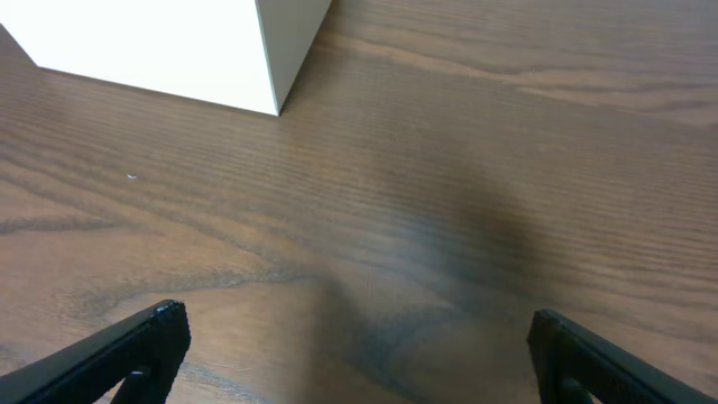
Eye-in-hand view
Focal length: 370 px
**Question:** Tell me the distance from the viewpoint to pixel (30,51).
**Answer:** 9.9 inches

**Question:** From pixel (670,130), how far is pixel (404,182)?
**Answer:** 8.1 inches

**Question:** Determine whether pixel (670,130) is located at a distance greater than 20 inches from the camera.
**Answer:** nope

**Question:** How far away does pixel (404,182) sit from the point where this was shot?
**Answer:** 9.1 inches

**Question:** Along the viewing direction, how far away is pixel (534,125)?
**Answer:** 10.3 inches

